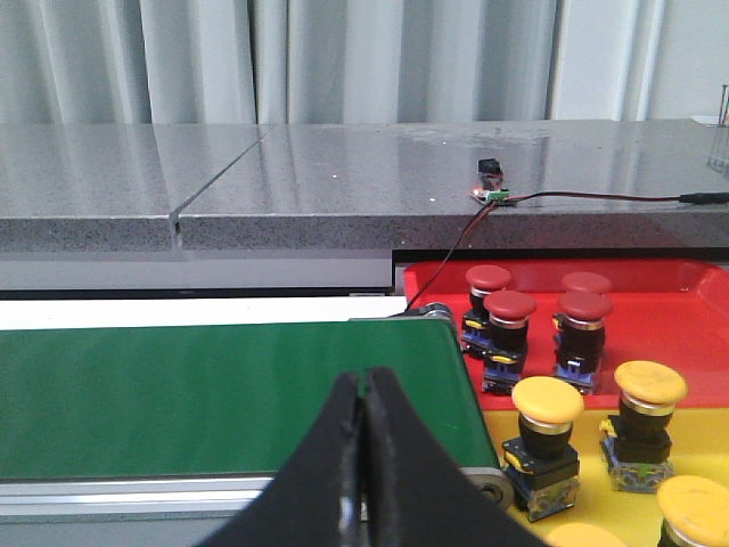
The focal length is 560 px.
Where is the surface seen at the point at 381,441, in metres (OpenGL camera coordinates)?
(0.003, -0.028, -0.086)

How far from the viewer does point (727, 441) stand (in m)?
0.372

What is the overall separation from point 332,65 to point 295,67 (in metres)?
0.089

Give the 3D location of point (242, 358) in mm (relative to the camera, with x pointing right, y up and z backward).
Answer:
(-78, -64, -368)

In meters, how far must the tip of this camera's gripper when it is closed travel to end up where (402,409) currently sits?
0.024

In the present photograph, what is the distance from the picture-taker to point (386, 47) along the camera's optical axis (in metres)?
1.166

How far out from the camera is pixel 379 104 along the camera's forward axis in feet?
3.971

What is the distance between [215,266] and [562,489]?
0.409 metres

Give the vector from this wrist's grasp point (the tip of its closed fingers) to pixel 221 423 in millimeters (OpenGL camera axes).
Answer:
(-79, -57, -192)

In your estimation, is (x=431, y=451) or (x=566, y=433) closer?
(x=431, y=451)

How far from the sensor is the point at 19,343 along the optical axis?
39.1 centimetres

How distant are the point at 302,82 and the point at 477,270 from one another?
2.698 feet

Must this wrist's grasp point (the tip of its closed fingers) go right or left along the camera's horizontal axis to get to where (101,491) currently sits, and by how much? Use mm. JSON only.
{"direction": "left", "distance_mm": 127}

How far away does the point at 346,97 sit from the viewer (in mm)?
1224

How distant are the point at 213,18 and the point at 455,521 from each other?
1.214 m

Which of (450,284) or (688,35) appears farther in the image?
(688,35)

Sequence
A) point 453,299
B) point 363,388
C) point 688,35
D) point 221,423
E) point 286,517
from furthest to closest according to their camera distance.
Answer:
point 688,35, point 453,299, point 221,423, point 363,388, point 286,517

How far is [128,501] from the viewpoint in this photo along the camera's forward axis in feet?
0.894

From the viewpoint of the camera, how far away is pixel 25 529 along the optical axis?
28.2 cm

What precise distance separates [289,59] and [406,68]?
0.242 meters

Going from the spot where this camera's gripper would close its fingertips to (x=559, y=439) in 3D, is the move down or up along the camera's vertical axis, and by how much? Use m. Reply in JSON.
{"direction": "down", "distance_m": 0.066}

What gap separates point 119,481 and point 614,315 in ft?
1.522

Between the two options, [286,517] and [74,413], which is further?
[74,413]

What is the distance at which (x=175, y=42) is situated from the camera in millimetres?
1171

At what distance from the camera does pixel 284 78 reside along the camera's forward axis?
3.853 ft

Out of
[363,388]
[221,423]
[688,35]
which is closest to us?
[363,388]

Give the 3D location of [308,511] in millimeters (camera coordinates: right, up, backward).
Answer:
(-6, -30, -67)
